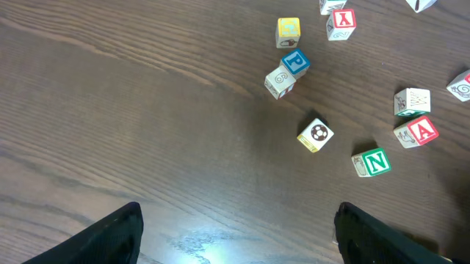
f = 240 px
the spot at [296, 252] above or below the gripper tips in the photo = below
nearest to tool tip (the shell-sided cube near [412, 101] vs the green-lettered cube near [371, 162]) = the green-lettered cube
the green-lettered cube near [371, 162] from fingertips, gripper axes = right: 166 mm, then down: 89 mm, then forward: 175 mm
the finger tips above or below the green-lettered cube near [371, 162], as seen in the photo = below
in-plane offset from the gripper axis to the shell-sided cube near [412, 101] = right: 227 mm, then down: 26 mm
